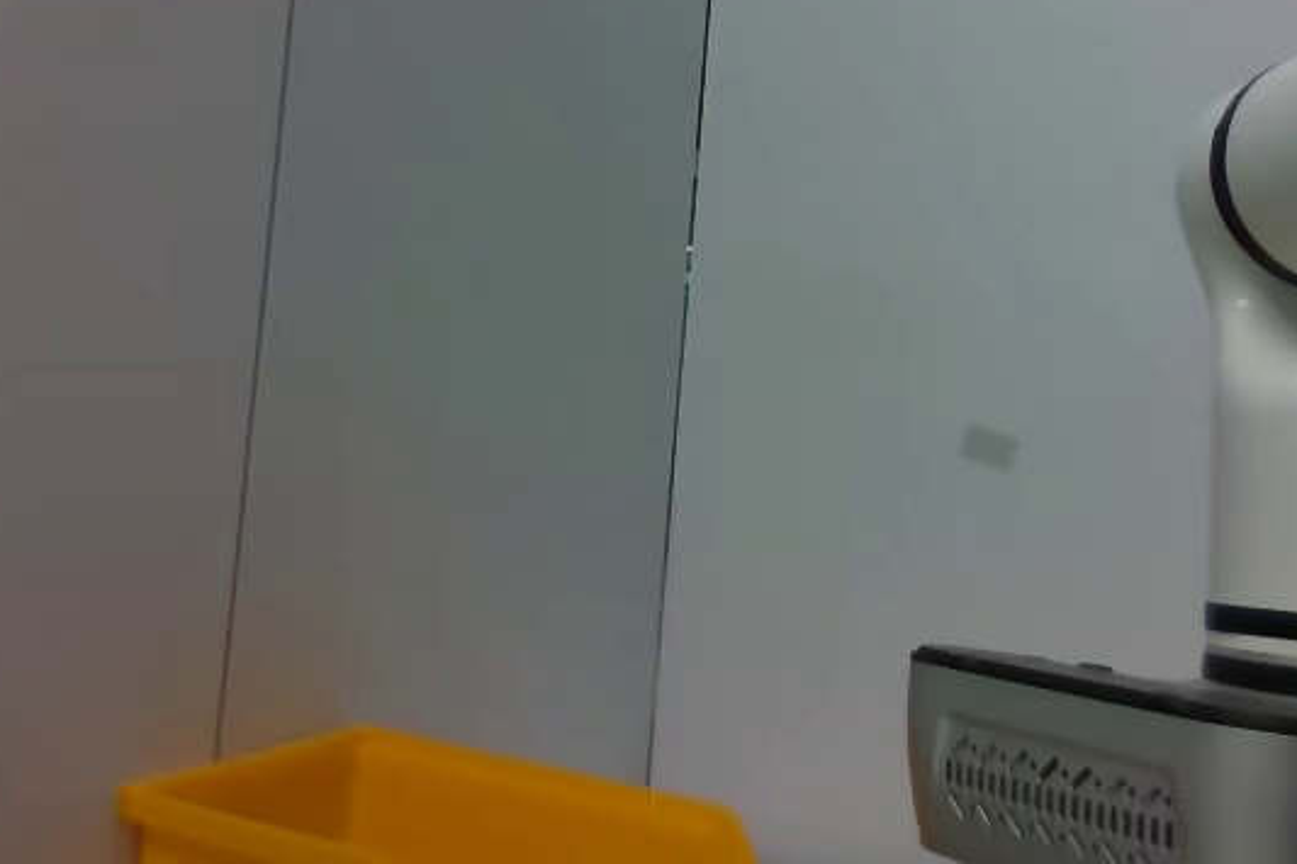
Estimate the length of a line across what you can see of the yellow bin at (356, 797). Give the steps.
Physical size ≈ 20.3 cm
Opposite edges: (122, 795), (672, 795)
Size in the image = 672 - 122 = 550 px
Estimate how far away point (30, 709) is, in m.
0.498
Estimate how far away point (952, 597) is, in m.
0.872
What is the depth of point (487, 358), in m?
0.748
